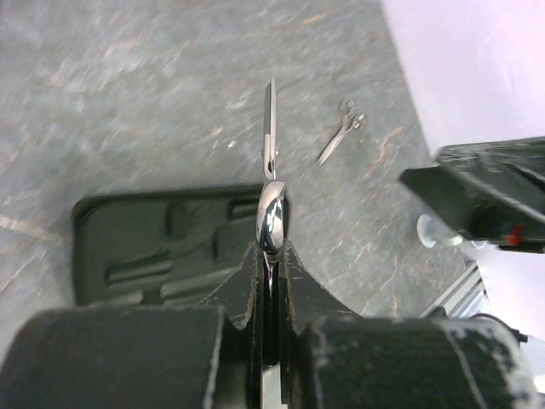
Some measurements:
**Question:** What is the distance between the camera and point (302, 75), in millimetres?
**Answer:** 518 mm

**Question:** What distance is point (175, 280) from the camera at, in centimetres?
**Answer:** 33 cm

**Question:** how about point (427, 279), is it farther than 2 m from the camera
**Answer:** no

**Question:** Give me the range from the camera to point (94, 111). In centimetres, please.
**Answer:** 32 cm

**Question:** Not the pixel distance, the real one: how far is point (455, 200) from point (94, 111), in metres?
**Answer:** 0.34 m

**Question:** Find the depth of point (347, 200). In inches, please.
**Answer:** 21 in

